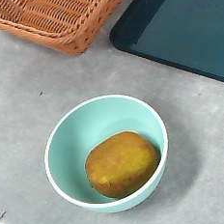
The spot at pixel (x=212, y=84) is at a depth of 48.7 centimetres.
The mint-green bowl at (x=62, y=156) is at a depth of 44.2 centimetres.
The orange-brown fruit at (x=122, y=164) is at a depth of 41.1 centimetres.
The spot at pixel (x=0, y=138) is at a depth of 52.5 centimetres.
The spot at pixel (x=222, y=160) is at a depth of 43.8 centimetres.
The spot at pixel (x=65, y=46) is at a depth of 53.3 centimetres.
